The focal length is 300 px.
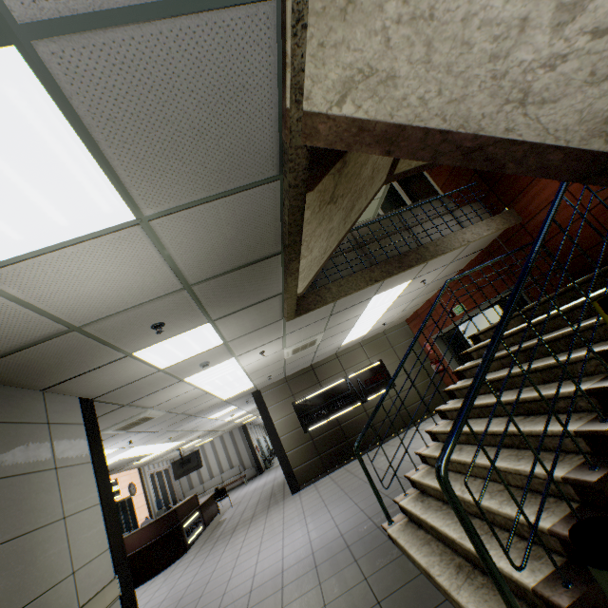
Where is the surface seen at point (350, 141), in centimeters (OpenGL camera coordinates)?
(28, 98, -183)

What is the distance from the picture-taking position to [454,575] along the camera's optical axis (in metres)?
2.45

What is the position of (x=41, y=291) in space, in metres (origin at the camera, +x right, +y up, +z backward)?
(-1.83, 0.09, -2.11)

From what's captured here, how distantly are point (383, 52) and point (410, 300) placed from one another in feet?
25.3

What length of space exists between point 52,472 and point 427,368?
10.5 meters

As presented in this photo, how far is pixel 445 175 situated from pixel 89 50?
7613 mm

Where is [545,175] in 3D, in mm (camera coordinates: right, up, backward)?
(1492, 794, -1876)

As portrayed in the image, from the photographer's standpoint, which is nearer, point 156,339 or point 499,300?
point 156,339

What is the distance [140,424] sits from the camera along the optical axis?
22.1ft

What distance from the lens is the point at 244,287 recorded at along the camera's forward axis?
3.41 m

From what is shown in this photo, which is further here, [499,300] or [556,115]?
[499,300]

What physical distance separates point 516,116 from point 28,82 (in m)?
2.20

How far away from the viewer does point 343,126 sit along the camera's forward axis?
1749 millimetres

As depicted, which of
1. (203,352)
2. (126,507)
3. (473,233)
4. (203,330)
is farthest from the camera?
(126,507)

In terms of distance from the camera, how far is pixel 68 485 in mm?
3266

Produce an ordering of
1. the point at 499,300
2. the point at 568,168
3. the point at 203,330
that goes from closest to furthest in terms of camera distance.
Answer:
the point at 568,168 → the point at 203,330 → the point at 499,300

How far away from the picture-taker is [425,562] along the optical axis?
9.10ft

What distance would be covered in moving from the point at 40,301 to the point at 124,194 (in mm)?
1148

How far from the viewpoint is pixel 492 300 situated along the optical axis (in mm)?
7305

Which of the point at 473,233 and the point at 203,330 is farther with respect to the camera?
the point at 473,233

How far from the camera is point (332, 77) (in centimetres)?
151

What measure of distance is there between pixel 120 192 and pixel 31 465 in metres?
2.93

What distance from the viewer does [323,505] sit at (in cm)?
660
